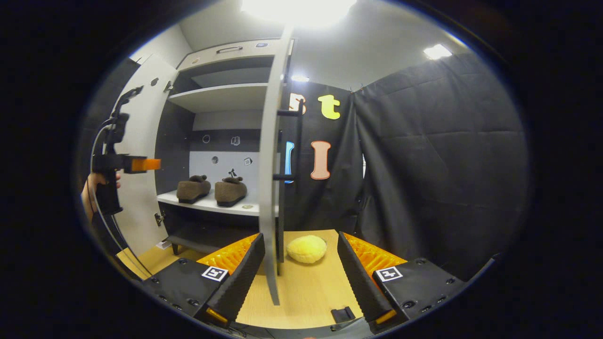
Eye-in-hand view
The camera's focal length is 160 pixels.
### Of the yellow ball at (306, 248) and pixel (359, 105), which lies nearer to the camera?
yellow ball at (306, 248)

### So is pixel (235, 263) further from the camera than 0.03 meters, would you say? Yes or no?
Yes

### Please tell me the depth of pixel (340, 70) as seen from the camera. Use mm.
979

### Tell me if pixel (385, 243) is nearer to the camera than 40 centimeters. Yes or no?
No

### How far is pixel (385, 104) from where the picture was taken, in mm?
796

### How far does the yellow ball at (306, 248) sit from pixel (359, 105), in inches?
47

